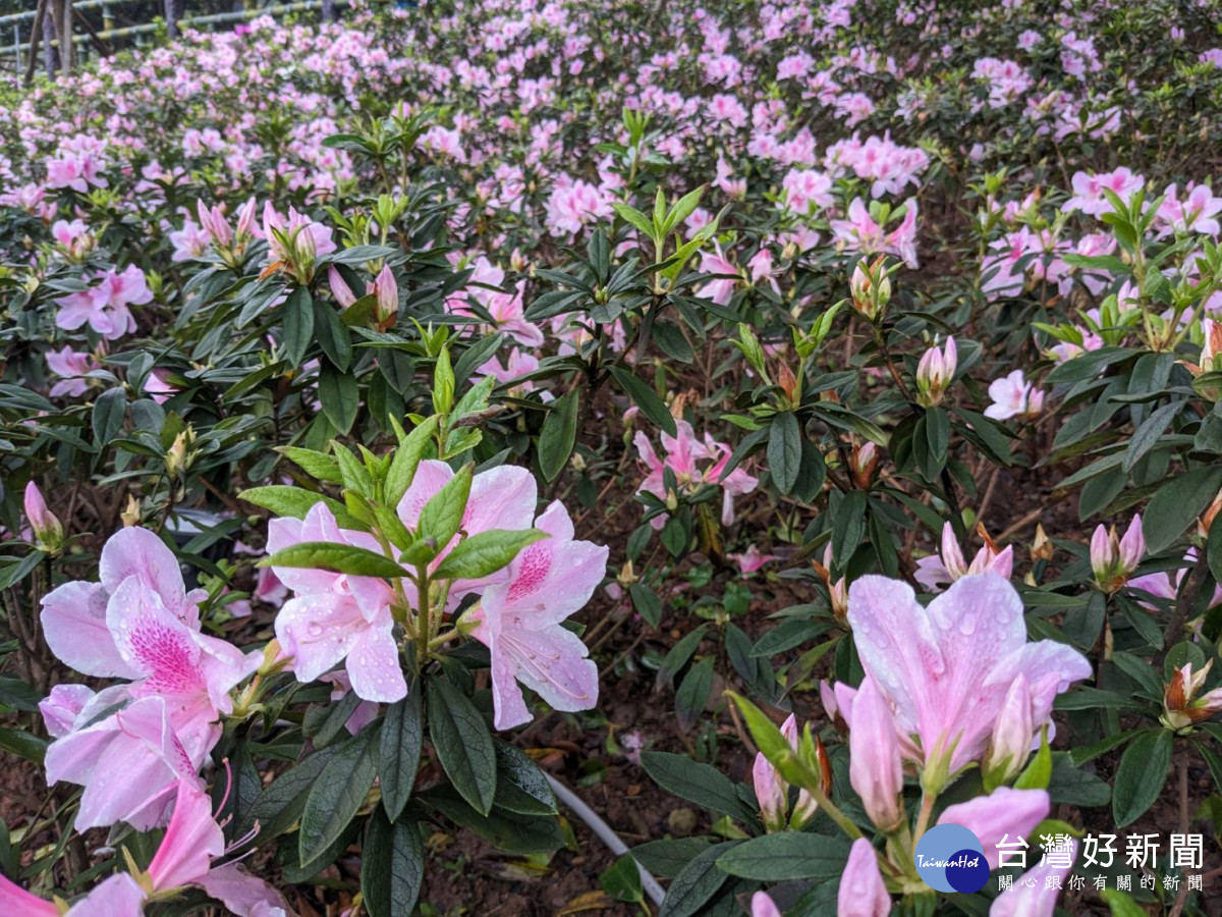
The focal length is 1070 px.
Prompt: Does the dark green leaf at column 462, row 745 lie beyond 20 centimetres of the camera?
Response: Yes.

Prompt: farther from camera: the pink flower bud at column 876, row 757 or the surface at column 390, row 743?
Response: The surface at column 390, row 743.

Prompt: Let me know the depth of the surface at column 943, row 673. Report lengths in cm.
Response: 32.7 centimetres.

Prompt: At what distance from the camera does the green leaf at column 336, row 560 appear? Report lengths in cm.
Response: 33.4 centimetres.

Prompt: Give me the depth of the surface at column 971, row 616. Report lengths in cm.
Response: 32.6 centimetres.

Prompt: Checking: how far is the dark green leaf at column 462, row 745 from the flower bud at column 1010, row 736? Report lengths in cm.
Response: 19.8 centimetres.

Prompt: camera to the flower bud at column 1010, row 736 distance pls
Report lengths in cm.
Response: 30.1 centimetres.

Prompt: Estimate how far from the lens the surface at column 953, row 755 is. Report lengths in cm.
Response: 32.0 centimetres.

